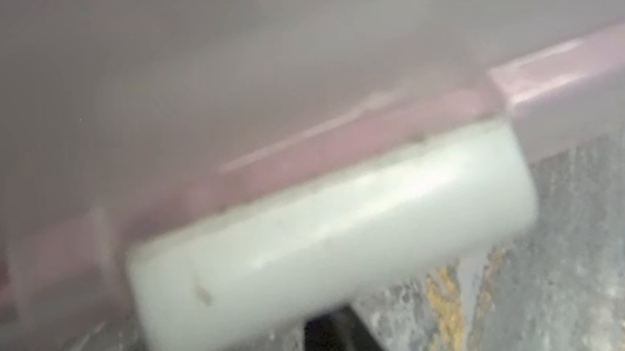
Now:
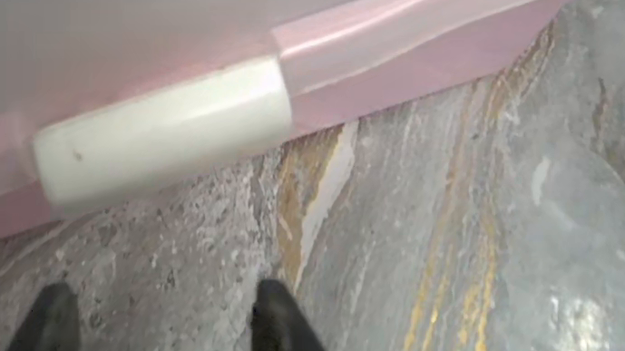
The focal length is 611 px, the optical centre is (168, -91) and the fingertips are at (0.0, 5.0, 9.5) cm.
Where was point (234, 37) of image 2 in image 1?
[430, 82]
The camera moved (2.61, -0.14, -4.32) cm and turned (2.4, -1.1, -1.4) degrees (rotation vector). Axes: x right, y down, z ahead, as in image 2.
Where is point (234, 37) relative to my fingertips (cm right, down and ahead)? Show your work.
Same point in image 1: (430, 82)
Lens distortion: small
Corrected for the turn = (430, 82) rotated by (-2.4, 1.1, 1.4) degrees = (443, 118)
Shift in x = 443 − 234 = 209 px
Pixels from centre = 443 − 168 = 275 px
Depth = (focal length × move right − pixels from centre × move ahead) ÷ shift = (611 × 2.61 − 275 × (-4.32)) ÷ 209 = (1594.71 − (-1188)) ÷ 209 = 2782.71 ÷ 209 = 13.3 cm
Right of the camera ≈ 1.4 cm
Down from the camera ≈ 2.6 cm
Offset = (right, down, depth) − fingertips = (1.4, 2.6, 13.3) − (0.0, 5.0, 9.5) = (1.4, -2.4, 3.8) cm
Between the fingers? no
